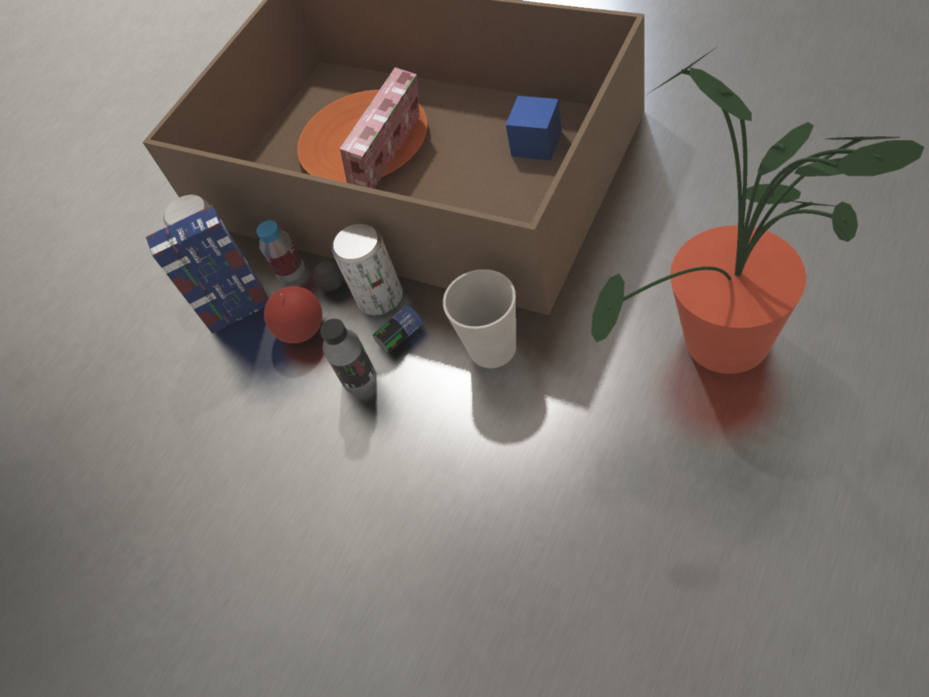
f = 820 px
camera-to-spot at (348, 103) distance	137.2 cm
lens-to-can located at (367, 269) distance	105.2 cm
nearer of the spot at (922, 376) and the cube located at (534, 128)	The spot at (922, 376)
